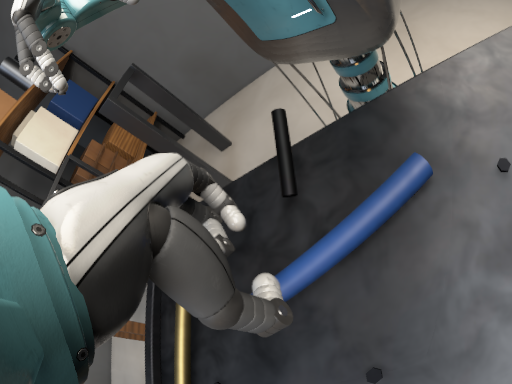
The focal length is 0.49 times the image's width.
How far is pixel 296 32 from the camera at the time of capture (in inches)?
14.96

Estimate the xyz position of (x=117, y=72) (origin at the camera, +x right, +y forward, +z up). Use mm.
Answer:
(-1416, 2080, 1221)

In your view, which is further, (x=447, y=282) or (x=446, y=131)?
(x=446, y=131)

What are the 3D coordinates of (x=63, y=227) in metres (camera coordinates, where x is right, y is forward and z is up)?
(-0.049, 0.050, -0.009)

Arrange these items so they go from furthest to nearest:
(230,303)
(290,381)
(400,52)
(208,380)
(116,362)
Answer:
(116,362) > (400,52) > (208,380) > (290,381) > (230,303)

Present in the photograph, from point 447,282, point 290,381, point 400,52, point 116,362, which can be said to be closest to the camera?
point 447,282

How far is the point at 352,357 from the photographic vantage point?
0.594 feet

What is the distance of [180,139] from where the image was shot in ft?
9.47

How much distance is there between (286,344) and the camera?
22.6 cm

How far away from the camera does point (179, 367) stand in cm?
26.6

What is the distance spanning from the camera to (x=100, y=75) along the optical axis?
6.576ft

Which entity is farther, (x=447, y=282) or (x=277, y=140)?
(x=277, y=140)

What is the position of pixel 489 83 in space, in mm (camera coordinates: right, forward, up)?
(284, 188, 132)

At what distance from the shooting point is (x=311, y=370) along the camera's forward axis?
196 mm

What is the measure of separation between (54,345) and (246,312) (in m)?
0.08

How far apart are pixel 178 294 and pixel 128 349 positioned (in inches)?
96.71

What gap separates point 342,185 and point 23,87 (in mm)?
2626

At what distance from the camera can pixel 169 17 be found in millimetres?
1756

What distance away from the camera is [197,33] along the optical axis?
192.9 cm

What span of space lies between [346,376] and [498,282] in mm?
158

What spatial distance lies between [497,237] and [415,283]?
0.09m

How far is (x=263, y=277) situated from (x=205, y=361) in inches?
9.20

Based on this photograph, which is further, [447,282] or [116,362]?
[116,362]
